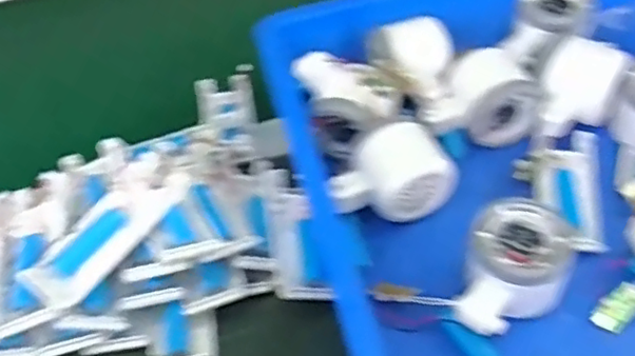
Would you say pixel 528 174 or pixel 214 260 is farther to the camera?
pixel 528 174

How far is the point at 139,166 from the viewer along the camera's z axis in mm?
426

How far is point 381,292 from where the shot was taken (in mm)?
416

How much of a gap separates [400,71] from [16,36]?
0.422 meters

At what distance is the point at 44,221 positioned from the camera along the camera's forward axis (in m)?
0.430

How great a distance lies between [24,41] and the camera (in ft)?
2.278

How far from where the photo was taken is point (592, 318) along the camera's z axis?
40.3 centimetres

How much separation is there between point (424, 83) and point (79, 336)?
11.70 inches

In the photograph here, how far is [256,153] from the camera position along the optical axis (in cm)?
51.8

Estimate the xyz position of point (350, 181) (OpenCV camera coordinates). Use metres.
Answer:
(0.023, 0.002, 0.448)

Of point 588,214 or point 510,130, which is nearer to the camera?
point 588,214

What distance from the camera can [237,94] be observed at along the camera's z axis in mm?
569

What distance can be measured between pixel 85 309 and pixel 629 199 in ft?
1.199

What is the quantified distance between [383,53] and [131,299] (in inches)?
10.22

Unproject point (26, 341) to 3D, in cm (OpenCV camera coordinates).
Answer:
(-17.3, 9.8, 40.0)

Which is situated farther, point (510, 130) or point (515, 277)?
point (510, 130)

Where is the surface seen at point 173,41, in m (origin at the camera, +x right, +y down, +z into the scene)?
(-0.173, -0.164, 0.804)

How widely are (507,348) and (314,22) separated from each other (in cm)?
28.6

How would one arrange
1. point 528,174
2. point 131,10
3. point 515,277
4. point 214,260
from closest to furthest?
point 515,277 < point 214,260 < point 528,174 < point 131,10

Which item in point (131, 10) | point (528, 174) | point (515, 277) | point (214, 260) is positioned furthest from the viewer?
point (131, 10)

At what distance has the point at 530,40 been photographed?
0.520 m

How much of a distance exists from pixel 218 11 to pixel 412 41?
376mm

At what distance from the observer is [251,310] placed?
0.437m
